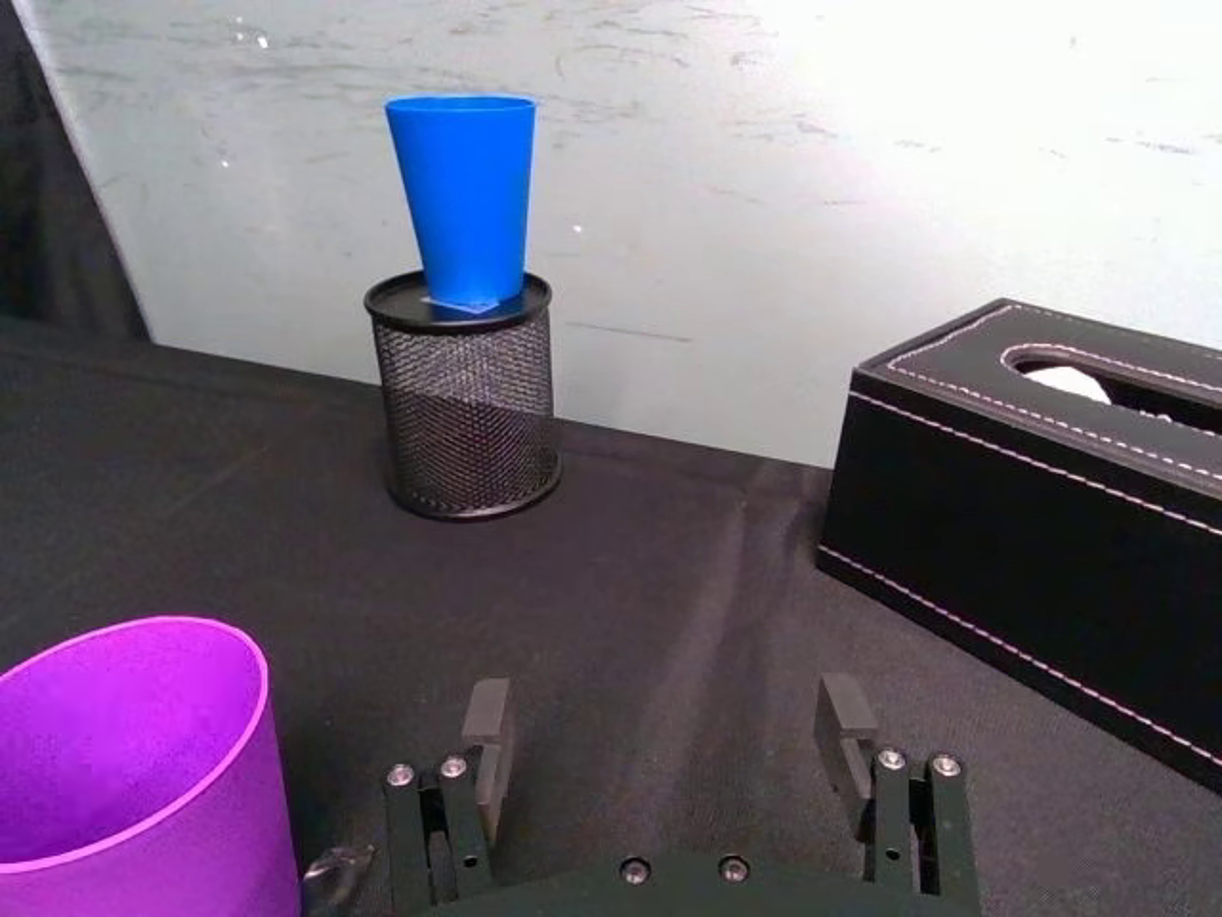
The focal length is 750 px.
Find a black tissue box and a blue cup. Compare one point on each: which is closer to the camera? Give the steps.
Black tissue box: pixel (1037, 520), depth ≈ 24.7 cm
Blue cup: pixel (464, 148), depth ≈ 29.6 cm
Compare the depths: 24.7 < 29.6
Closer to the camera: black tissue box
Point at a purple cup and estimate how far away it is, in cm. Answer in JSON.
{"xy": [142, 784], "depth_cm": 18.9}
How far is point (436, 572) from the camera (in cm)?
32.4
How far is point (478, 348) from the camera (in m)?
0.32
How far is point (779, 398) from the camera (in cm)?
67.6
